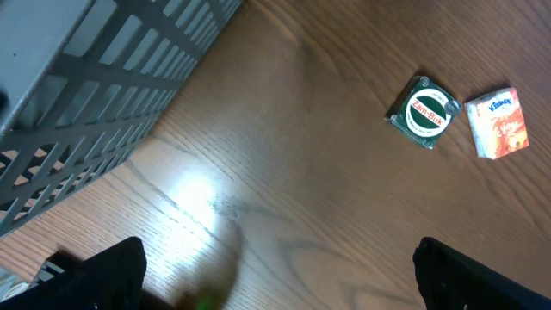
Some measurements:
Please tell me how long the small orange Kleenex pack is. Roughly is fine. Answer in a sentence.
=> It's about 0.08m long.
